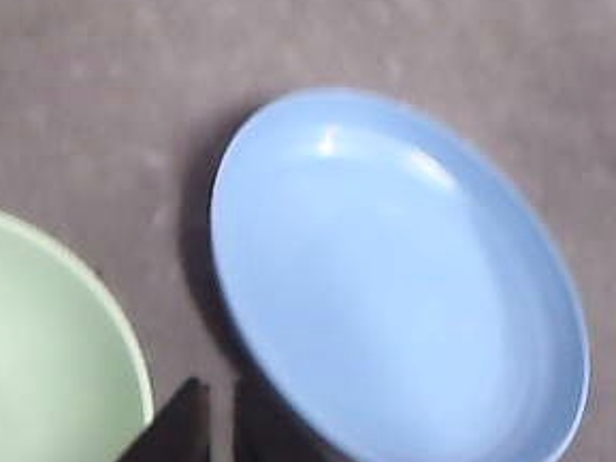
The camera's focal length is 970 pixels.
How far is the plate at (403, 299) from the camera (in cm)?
41.9
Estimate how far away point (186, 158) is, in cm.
44.9
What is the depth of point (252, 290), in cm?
41.5
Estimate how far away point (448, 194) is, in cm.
50.7
